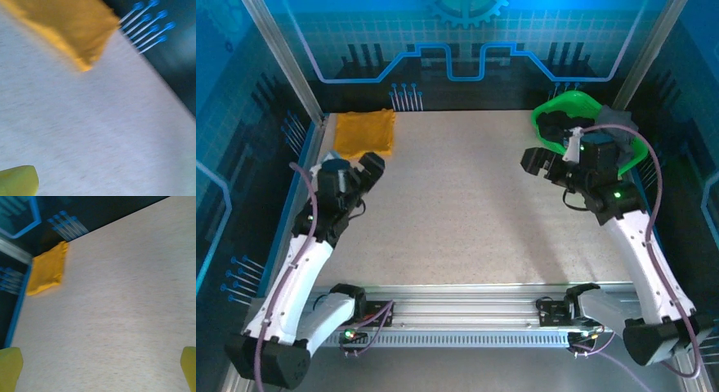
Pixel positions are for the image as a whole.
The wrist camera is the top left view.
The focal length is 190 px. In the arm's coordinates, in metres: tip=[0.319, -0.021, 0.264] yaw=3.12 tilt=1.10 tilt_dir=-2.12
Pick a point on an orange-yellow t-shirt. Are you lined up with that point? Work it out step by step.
Orange-yellow t-shirt: pixel (64, 29)
Going straight down, the gripper lands at: (5, 181)
Gap right in the picture ≈ 0.031 m
Gap up in the picture ≈ 0.289 m
Picture right, in the arm's axes = (cos(yaw), sin(yaw)) = (cos(3.12), sin(3.12)) = (-1.000, 0.022)
Picture up, in the arm's axes = (-sin(yaw), cos(yaw)) = (-0.022, -1.000)
Move = gap right × picture right + gap up × picture up = 0.031 × (-1.000, 0.022) + 0.289 × (-0.022, -1.000) = (-0.037, -0.288) m
New position = tip + move = (0.319, -0.021) + (-0.037, -0.288) = (0.282, -0.309) m
Distance to move = √((-0.037)² + (-0.288)²) = 0.290 m
Lined up (within 0.02 m)? 0.290 ≥ 0.02, so no
